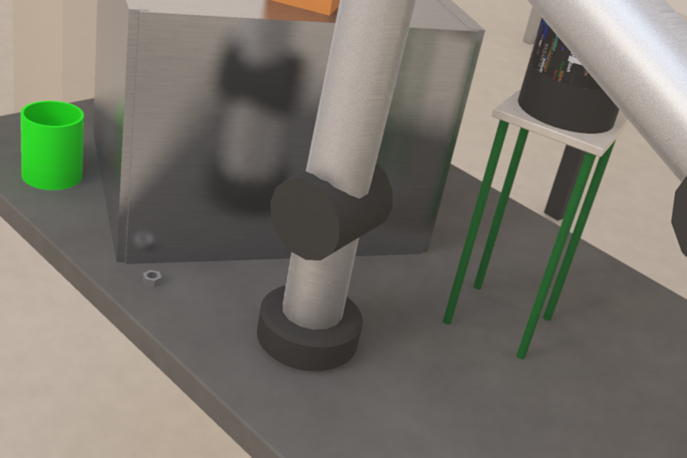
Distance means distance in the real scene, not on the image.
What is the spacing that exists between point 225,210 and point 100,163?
0.726 feet

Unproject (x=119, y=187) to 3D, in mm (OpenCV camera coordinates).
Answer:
(-214, -40, 878)

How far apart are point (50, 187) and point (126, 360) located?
104.1cm

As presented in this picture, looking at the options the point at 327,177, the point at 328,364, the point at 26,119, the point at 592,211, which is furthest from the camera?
the point at 592,211

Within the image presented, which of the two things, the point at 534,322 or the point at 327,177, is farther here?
the point at 534,322

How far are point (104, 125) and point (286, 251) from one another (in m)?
0.245

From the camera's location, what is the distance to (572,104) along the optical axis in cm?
77.5

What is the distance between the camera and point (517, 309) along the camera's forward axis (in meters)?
0.969

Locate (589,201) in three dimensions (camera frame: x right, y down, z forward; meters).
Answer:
(0.237, -0.027, 0.885)

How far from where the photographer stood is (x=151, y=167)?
0.869 m

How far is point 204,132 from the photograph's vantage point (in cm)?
86.6

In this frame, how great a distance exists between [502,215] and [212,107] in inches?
12.33

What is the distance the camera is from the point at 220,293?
90.6cm

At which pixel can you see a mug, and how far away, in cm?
[51,144], 98.4 cm

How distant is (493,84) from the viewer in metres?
3.771

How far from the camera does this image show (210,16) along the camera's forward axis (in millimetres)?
805

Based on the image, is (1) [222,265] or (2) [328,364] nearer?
(2) [328,364]

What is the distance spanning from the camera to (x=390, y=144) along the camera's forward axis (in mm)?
936
